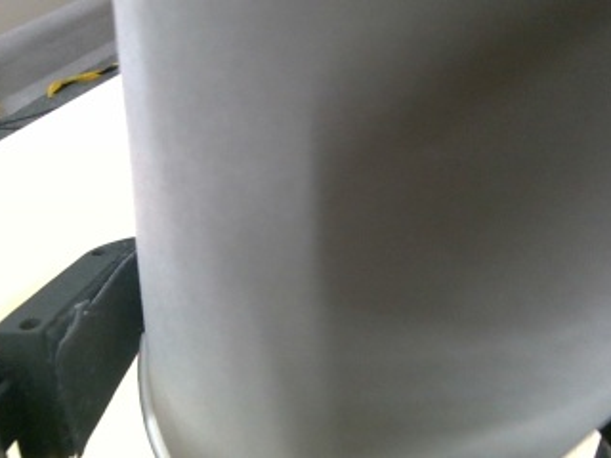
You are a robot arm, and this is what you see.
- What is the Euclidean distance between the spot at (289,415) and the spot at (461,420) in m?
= 0.028
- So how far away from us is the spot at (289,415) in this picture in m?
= 0.067
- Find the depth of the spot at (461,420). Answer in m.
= 0.068
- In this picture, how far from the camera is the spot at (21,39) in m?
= 1.543
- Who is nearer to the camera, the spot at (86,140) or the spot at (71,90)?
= spot at (86,140)
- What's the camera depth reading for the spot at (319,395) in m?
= 0.066
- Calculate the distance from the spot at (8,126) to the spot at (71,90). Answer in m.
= 0.263
